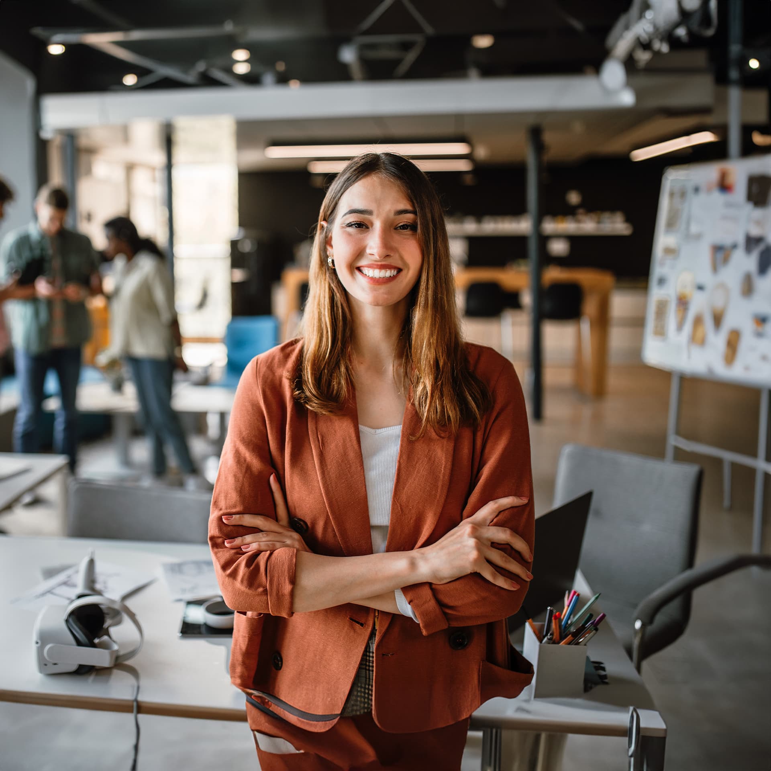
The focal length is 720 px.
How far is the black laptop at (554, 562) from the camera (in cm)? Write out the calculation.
Edges: (591, 492), (510, 632)
Actual span across the view ≈ 34.4 cm
Span in the image = √((591 - 510)² + (632 - 492)²) = 162 px
Distance from the camera = focal length · actual span / span in the image = 720 · 34.4 / 162 = 152.9 cm
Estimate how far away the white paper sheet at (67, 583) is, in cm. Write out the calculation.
Edges: (12, 600), (154, 579)
Actual span across the view ≈ 33.9 cm
Span in the image = √((154 - 12)² + (600 - 579)²) = 144 px
Distance from the camera = focal length · actual span / span in the image = 720 · 33.9 / 144 = 169.5 cm
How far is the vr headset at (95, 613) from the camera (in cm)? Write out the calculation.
Edges: (91, 551), (91, 669)
Actual span across the view ≈ 22.0 cm
Span in the image = 669 - 551 = 118 px
Distance from the camera = focal length · actual span / span in the image = 720 · 22.0 / 118 = 134.2 cm
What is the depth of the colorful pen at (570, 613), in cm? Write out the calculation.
Edges: (576, 591), (561, 631)
Actual span across the view ≈ 7.9 cm
Span in the image = √((576 - 561)² + (631 - 591)²) = 43 px
Distance from the camera = focal length · actual span / span in the image = 720 · 7.9 / 43 = 132.3 cm
